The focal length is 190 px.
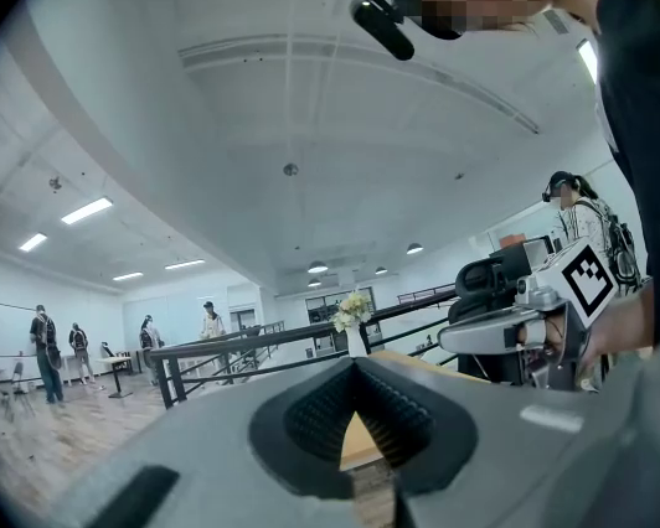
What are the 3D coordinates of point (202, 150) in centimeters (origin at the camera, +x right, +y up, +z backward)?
(-155.3, 135.2, -186.5)

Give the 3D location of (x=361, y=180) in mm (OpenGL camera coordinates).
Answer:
(576, 1595, -3343)

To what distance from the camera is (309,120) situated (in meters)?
2.207

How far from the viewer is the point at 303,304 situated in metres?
7.401

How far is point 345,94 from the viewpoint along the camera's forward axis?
1.893 meters

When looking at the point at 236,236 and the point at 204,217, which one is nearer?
the point at 204,217

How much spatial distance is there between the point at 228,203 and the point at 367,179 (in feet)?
8.097

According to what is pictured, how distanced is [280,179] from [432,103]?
8.740ft

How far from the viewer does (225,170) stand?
2533mm

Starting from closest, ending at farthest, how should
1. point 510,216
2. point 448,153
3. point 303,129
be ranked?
point 303,129 < point 448,153 < point 510,216

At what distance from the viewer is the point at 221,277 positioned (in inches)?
206.23

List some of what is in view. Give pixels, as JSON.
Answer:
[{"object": "black railing", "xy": [236, 352]}]

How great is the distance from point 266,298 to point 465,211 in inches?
262.61

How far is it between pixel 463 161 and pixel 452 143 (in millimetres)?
626

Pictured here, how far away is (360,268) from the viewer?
7.073 m

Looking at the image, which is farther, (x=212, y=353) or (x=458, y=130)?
(x=458, y=130)

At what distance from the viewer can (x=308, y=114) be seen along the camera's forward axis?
2.117 m

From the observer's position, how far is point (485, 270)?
2.363 ft
